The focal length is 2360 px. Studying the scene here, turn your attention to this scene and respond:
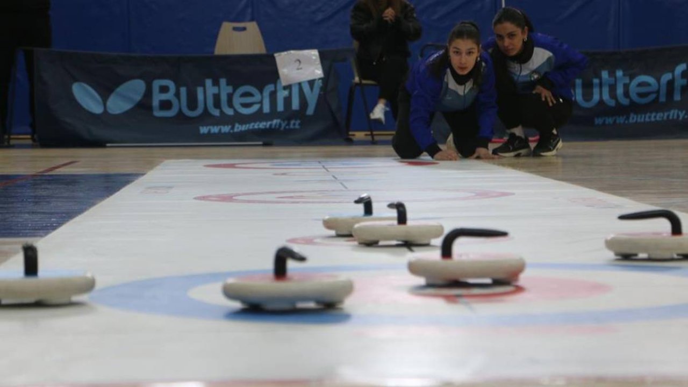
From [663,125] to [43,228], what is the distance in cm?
1520

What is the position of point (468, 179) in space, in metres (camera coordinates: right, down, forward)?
(0.56, -0.06, 10.53)

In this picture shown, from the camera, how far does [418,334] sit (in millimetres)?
3345

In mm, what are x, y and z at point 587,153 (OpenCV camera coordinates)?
(1653, -268, 16040)

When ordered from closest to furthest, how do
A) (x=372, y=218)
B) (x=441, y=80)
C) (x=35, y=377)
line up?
(x=35, y=377), (x=372, y=218), (x=441, y=80)

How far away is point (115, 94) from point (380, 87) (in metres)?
2.38

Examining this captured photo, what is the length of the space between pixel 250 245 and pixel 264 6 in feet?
67.1

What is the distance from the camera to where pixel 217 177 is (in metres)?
11.3

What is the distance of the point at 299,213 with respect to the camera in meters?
7.39

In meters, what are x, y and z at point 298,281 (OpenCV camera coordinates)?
(-0.07, 0.13, 3.53)

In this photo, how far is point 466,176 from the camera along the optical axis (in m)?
11.0

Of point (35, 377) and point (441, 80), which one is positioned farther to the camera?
point (441, 80)

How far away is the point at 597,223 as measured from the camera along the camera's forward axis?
6.56m

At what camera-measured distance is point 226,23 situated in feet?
77.3

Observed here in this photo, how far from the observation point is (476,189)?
935 centimetres

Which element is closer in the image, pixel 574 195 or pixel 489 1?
pixel 574 195

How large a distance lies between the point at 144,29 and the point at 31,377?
23220mm

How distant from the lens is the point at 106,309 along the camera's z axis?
3.79 metres

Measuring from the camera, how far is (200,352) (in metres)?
3.11

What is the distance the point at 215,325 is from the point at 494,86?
34.2ft

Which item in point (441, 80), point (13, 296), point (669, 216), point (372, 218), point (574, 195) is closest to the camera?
point (13, 296)

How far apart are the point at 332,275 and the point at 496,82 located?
1069 cm

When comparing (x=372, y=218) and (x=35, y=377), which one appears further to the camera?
(x=372, y=218)
